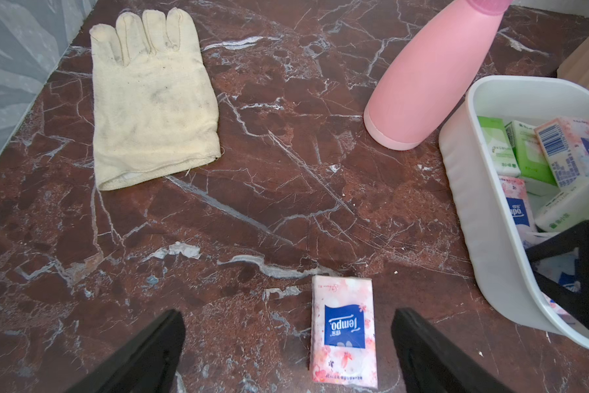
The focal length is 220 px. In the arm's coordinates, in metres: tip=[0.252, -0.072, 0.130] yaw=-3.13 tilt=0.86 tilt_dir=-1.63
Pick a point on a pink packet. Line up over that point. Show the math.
Pink packet: at (342, 332)
Where the gripper would land: (276, 303)
Gap right in the image ≈ 0.053 m
Gap up in the image ≈ -0.018 m
Image right, in the arm's axes = (cos(yaw), sin(yaw)) = (cos(-3.13), sin(-3.13)) = (-1.000, -0.012)
Image up, in the arm's axes = (-sin(yaw), cos(yaw)) = (0.012, -1.000)
Move = gap right · image right + gap up · image up = 0.053 · (-1.000, -0.012) + (-0.018) · (0.012, -1.000) = (-0.053, 0.017) m
Target = tip + move = (0.252, -0.072) + (-0.053, 0.017) = (0.199, -0.055) m
Length of the move = √((-0.053)² + 0.017²) = 0.056 m
Already lined up (within 0.02 m)? 0.056 ≥ 0.02, so no
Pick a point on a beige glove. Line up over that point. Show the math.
Beige glove: at (156, 109)
Where the gripper would land: (276, 303)
Gap right in the image ≈ -0.149 m
Gap up in the image ≈ 0.200 m
Image right, in the arm's axes = (cos(yaw), sin(yaw)) = (cos(-3.13), sin(-3.13)) = (-1.000, -0.012)
Image up, in the arm's axes = (-sin(yaw), cos(yaw)) = (0.012, -1.000)
Move = gap right · image right + gap up · image up = -0.149 · (-1.000, -0.012) + 0.200 · (0.012, -1.000) = (0.151, -0.198) m
Target = tip + move = (0.252, -0.072) + (0.151, -0.198) = (0.403, -0.270) m
Length of the move = √(0.151² + (-0.198)²) = 0.249 m
Already lined up (within 0.02 m)? 0.249 ≥ 0.02, so no
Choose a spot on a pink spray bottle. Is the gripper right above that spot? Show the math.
Pink spray bottle: at (427, 79)
Where the gripper would land: (276, 303)
Gap right in the image ≈ 0.129 m
Gap up in the image ≈ 0.176 m
Image right, in the arm's axes = (cos(yaw), sin(yaw)) = (cos(-3.13), sin(-3.13)) = (-1.000, -0.012)
Image up, in the arm's axes = (-sin(yaw), cos(yaw)) = (0.012, -1.000)
Move = gap right · image right + gap up · image up = 0.129 · (-1.000, -0.012) + 0.176 · (0.012, -1.000) = (-0.127, -0.178) m
Target = tip + move = (0.252, -0.072) + (-0.127, -0.178) = (0.125, -0.250) m
Length of the move = √((-0.127)² + (-0.178)²) = 0.219 m
Lined up (within 0.02 m)? 0.219 ≥ 0.02, so no
